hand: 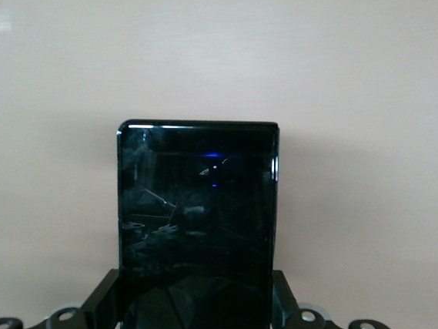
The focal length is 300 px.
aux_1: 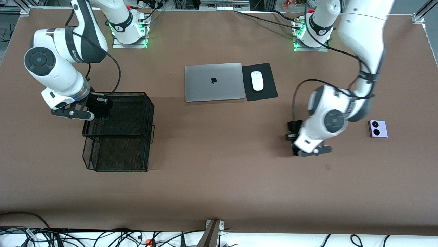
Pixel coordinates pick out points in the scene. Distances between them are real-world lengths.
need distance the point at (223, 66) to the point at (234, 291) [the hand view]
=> about 13.4 cm
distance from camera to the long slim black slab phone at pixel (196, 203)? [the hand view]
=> about 12.8 cm
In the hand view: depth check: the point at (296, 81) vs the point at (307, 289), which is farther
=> the point at (307, 289)
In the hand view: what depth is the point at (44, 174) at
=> about 21.2 cm
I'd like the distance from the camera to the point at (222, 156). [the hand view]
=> about 12.7 cm
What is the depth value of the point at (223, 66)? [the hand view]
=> about 19.2 cm
